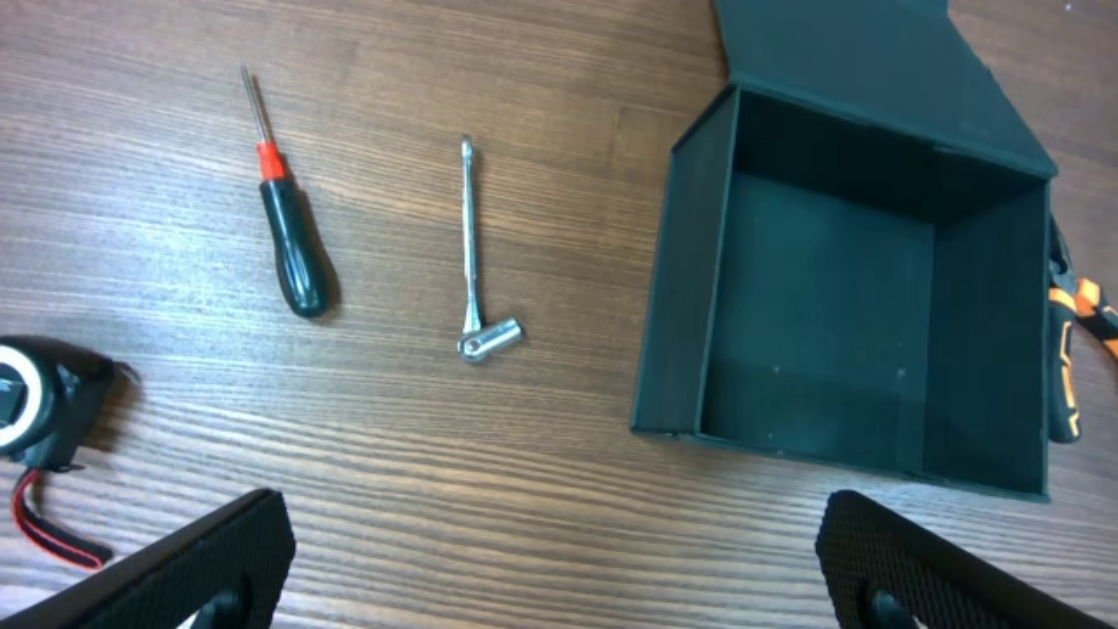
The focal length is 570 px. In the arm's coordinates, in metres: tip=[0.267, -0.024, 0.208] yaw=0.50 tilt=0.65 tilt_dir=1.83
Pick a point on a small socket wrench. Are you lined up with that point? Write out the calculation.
Small socket wrench: at (483, 341)
Where the gripper would land if lowered straight down: (484, 443)
Gap right in the picture ≈ -0.003 m
Gap up in the picture ≈ 0.055 m
Picture right, in the arm's axes = (cos(yaw), sin(yaw)) = (cos(0.50), sin(0.50)) = (0.878, 0.479)
Picture up, in the arm's axes = (-sin(yaw), cos(yaw)) = (-0.479, 0.878)
Move = gap right × picture right + gap up × picture up = -0.003 × (0.878, 0.479) + 0.055 × (-0.479, 0.878) = (-0.029, 0.047) m
New position = tip + move = (0.267, -0.024) + (-0.029, 0.047) = (0.238, 0.023) m
Distance to move = √((-0.029)² + 0.047²) = 0.055 m
Lined up (within 0.02 m)? 0.055 ≥ 0.02, so no
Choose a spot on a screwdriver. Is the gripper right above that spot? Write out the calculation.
Screwdriver: at (301, 264)
Where the gripper would land if lowered straight down: (484, 443)
Gap right in the picture ≈ -0.097 m
Gap up in the picture ≈ 0.090 m
Picture right, in the arm's axes = (cos(yaw), sin(yaw)) = (cos(0.50), sin(0.50)) = (0.878, 0.479)
Picture up, in the arm's axes = (-sin(yaw), cos(yaw)) = (-0.479, 0.878)
Move = gap right × picture right + gap up × picture up = -0.097 × (0.878, 0.479) + 0.090 × (-0.479, 0.878) = (-0.128, 0.033) m
New position = tip + move = (0.267, -0.024) + (-0.128, 0.033) = (0.139, 0.009) m
Distance to move = √((-0.128)² + 0.033²) = 0.132 m
Lined up (within 0.02 m)? 0.132 ≥ 0.02, so no
